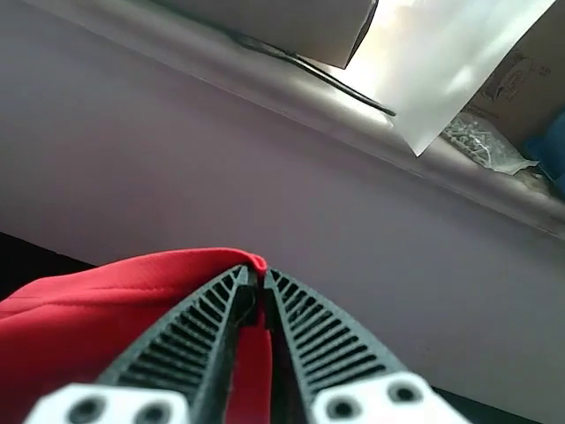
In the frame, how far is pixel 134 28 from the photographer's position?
276 mm

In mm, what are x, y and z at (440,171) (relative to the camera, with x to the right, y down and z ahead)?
(125, -27, 312)

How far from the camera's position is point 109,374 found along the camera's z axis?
80 mm

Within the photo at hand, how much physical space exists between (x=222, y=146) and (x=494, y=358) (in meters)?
0.366

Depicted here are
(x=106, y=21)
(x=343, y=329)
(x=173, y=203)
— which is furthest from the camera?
(x=173, y=203)

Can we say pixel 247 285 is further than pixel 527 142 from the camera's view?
No

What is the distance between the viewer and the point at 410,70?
297mm

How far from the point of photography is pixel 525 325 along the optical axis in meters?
0.402

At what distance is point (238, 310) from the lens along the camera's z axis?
4.66 inches

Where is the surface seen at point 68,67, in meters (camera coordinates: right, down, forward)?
(-0.163, -0.108, 0.313)

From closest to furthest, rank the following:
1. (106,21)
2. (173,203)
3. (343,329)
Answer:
(343,329) → (106,21) → (173,203)

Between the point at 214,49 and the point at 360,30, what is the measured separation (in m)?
0.103

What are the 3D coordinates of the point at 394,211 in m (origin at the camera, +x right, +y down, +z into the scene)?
(0.101, 0.005, 0.348)

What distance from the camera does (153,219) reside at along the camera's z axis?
39.4 centimetres

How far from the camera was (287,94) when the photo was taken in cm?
29.0

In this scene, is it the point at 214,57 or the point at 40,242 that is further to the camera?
the point at 40,242

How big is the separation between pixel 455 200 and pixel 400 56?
12.5 cm

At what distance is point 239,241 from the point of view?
15.55 inches

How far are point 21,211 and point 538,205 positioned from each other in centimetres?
48.0

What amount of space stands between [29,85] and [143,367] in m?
0.330

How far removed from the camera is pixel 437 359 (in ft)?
1.470

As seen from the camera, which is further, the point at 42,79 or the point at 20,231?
the point at 20,231

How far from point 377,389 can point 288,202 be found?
28.7cm
